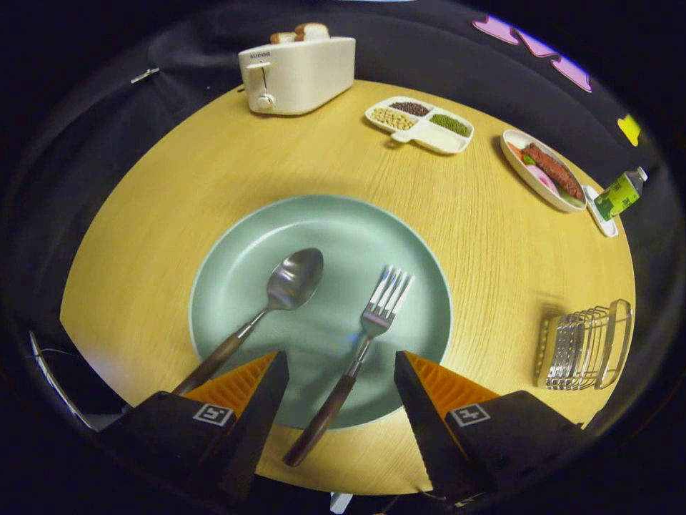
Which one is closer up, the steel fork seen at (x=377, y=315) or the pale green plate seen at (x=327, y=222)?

steel fork

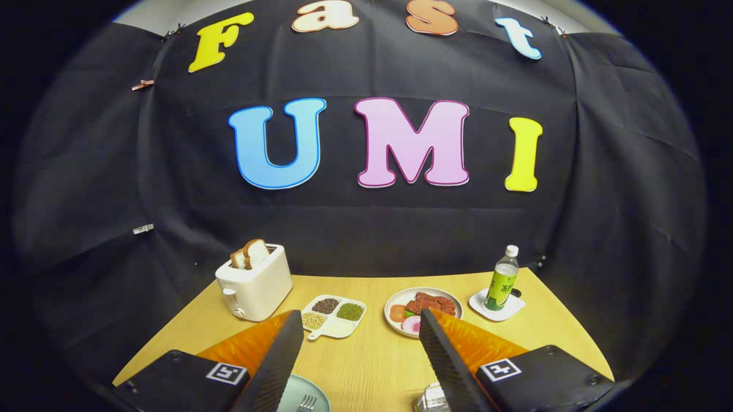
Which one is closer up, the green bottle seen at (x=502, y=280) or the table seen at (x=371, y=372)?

table

